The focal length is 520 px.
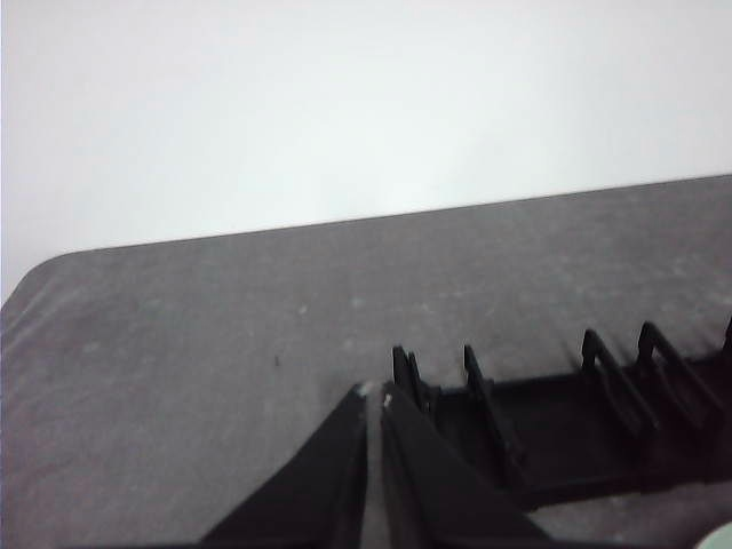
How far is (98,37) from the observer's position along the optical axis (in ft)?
2.00

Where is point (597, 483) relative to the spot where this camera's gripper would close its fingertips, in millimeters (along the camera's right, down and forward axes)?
(167, 127, 270)

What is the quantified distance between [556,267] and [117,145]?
1.917 feet

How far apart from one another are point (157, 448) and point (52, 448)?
98 mm

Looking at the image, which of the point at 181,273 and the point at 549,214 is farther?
the point at 549,214

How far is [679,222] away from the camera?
27.95 inches

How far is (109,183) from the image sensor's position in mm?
707

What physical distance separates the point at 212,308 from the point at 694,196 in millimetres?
697

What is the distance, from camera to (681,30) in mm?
687

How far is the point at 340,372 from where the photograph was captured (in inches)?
20.65

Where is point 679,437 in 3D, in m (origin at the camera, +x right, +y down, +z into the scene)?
(0.252, 0.134, 0.431)

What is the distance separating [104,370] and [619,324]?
0.55 m

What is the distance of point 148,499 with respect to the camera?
0.43 metres

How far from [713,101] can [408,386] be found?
667 millimetres

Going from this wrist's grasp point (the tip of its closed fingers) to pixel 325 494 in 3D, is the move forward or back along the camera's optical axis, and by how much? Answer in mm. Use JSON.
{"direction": "back", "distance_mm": 46}

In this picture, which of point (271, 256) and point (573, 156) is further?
point (573, 156)

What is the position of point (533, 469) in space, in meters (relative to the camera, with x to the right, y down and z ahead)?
(0.128, 0.156, 0.419)

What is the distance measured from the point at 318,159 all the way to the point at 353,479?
0.66 metres

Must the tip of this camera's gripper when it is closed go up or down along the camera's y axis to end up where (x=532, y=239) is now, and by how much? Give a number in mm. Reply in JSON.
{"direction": "up", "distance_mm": 78}

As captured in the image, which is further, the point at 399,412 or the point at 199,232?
the point at 199,232

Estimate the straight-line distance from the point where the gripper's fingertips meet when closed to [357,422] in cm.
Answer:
2.3

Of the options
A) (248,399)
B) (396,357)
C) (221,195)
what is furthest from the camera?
(221,195)

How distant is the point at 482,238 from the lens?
2.328 feet

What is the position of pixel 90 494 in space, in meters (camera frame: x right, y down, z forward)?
(-0.235, 0.182, 0.432)

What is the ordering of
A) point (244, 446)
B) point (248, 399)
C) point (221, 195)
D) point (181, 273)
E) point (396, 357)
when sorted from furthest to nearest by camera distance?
point (221, 195) → point (181, 273) → point (248, 399) → point (244, 446) → point (396, 357)

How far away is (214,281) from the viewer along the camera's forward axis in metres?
0.67

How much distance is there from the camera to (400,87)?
2.241 feet
